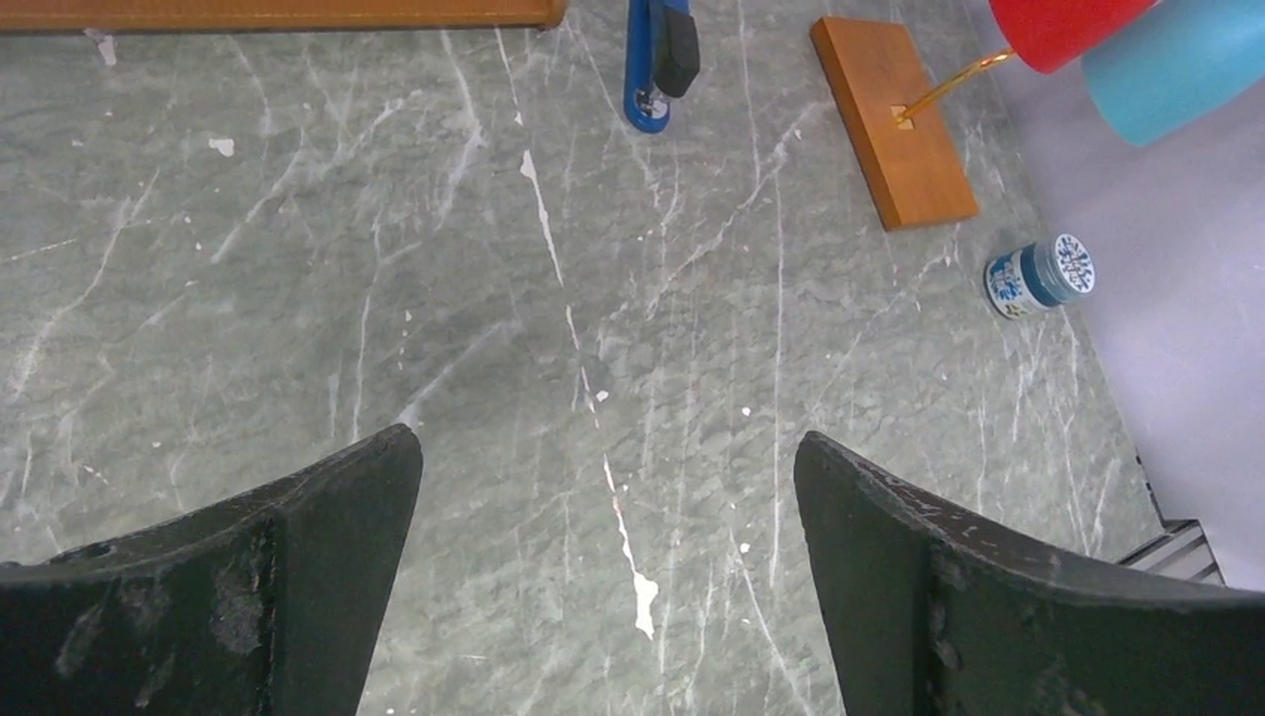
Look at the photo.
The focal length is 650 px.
the small jar seen at (1039, 279) real width - 2 inches
